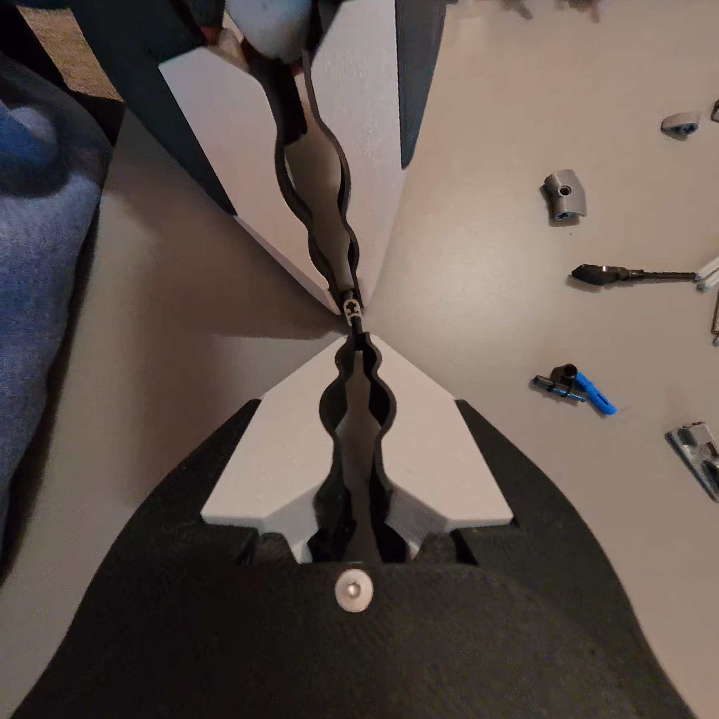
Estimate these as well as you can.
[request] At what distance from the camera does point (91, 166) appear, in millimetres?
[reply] 186 mm
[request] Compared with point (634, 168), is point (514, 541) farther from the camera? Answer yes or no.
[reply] No
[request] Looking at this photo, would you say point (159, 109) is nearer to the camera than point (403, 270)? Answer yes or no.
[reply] Yes
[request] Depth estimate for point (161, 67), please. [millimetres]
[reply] 88 mm
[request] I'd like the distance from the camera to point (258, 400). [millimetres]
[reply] 93 mm
